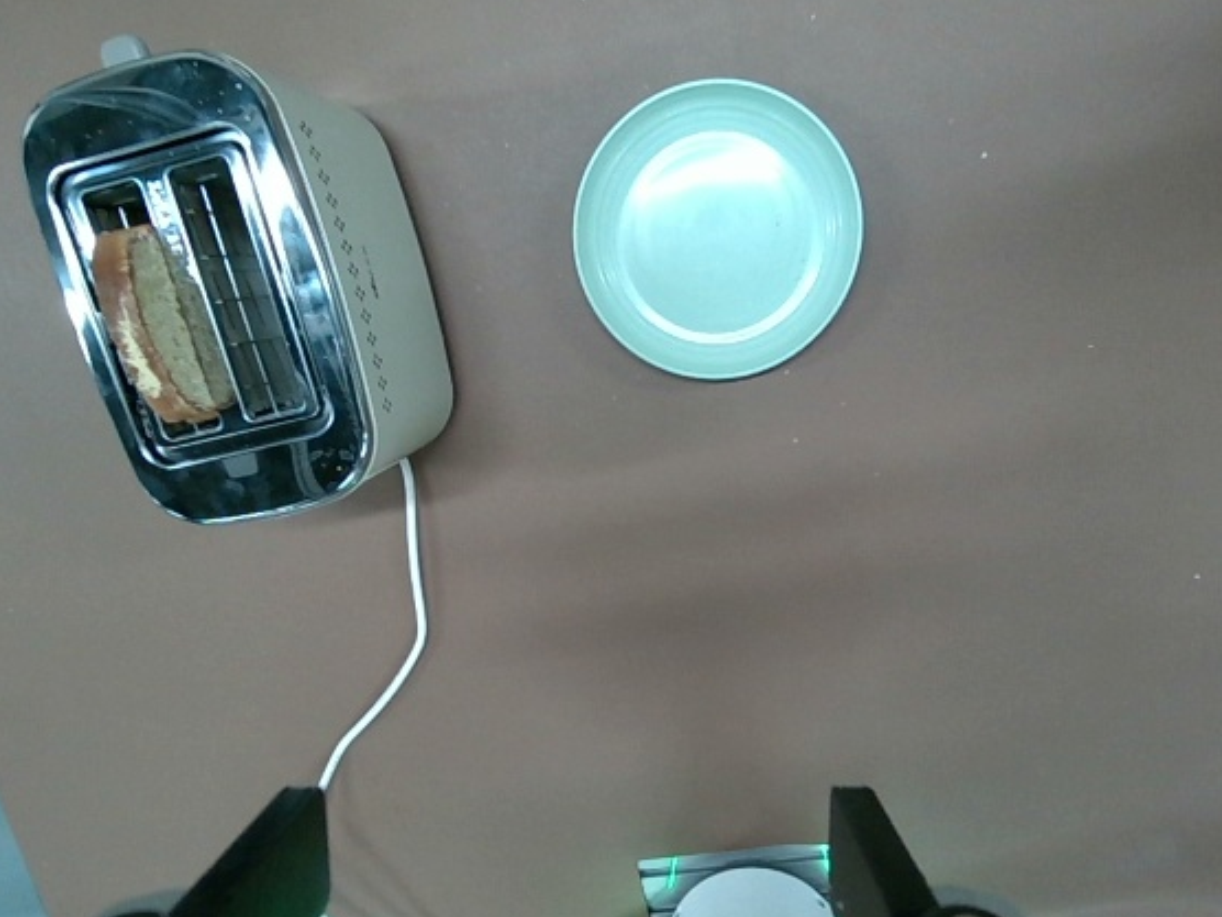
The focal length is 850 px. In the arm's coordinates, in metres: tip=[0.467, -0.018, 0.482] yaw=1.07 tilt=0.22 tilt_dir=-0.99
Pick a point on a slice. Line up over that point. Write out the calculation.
Slice: at (148, 295)
Going straight down, the gripper lands at: (689, 384)
Offset right in the image ≈ -0.268 m
Offset up in the image ≈ 0.081 m
Image right, in the arm's axes = (cos(yaw), sin(yaw)) = (cos(1.07), sin(1.07)) = (0.480, 0.877)
Image up, in the arm's axes = (-sin(yaw), cos(yaw)) = (-0.877, 0.480)
Move = offset right × image right + offset up × image up = -0.268 × (0.480, 0.877) + 0.081 × (-0.877, 0.480) = (-0.200, -0.196) m
Goal = tip + move = (0.467, -0.018) + (-0.200, -0.196) = (0.267, -0.214) m
Length of the move = √((-0.200)² + (-0.196)²) = 0.280 m
Lined up before moving (within 0.02 m)? 0.280 ≥ 0.02, so no
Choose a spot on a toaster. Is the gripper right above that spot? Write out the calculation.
Toaster: at (269, 188)
Going straight down, the gripper lands at: (689, 384)
Offset right in the image ≈ -0.213 m
Offset up in the image ≈ 0.134 m
Image right, in the arm's axes = (cos(yaw), sin(yaw)) = (cos(1.07), sin(1.07)) = (0.480, 0.877)
Image up, in the arm's axes = (-sin(yaw), cos(yaw)) = (-0.877, 0.480)
Move = offset right × image right + offset up × image up = -0.213 × (0.480, 0.877) + 0.134 × (-0.877, 0.480) = (-0.220, -0.122) m
Goal = tip + move = (0.467, -0.018) + (-0.220, -0.122) = (0.247, -0.140) m
Length of the move = √((-0.220)² + (-0.122)²) = 0.252 m
Lined up (within 0.02 m)? 0.252 ≥ 0.02, so no
